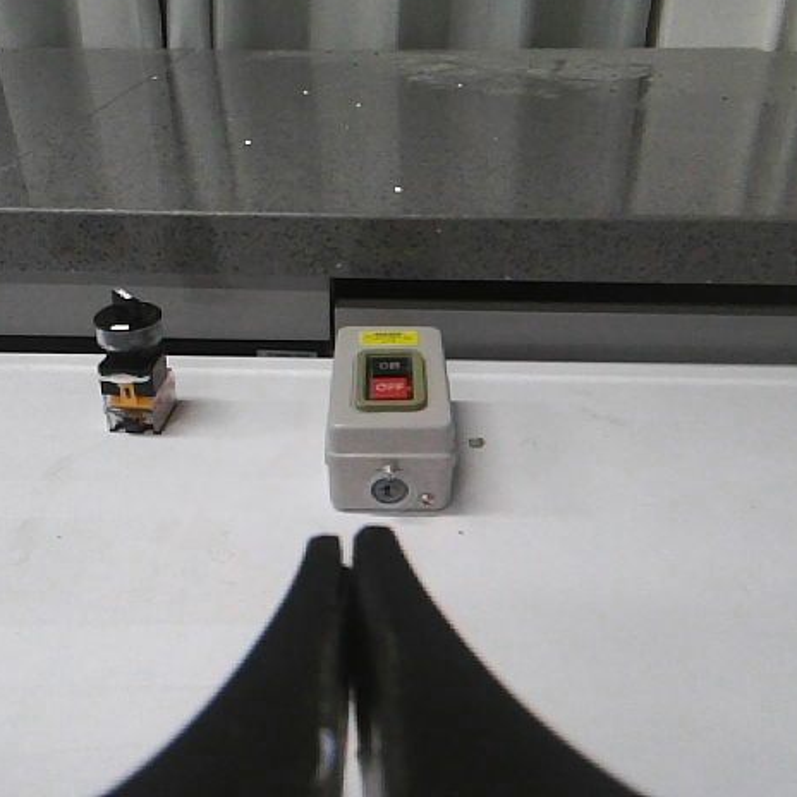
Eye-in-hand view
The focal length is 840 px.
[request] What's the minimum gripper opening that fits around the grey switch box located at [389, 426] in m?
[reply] 0.055 m.
